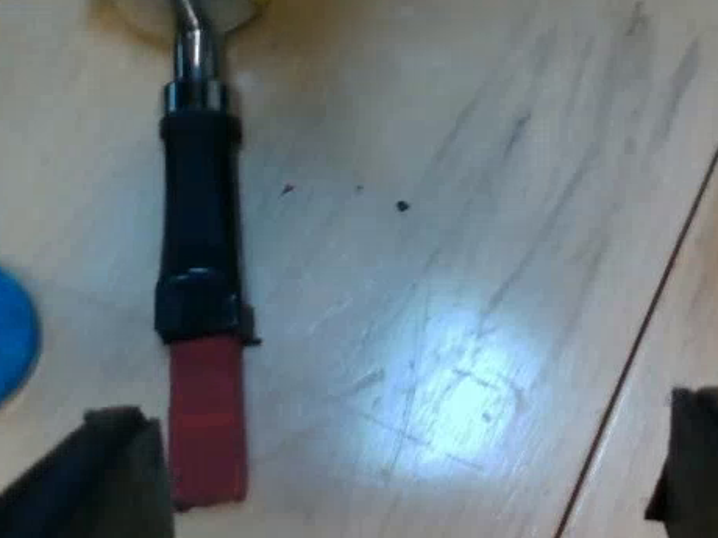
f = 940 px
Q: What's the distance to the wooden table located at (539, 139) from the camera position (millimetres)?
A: 316 millimetres
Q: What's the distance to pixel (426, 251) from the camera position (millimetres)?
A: 308 millimetres
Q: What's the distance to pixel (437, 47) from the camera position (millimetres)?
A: 323 millimetres
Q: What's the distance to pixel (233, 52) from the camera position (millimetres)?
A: 324 millimetres
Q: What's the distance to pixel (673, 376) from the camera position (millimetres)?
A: 298 millimetres
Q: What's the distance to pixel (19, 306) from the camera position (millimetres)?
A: 295 millimetres
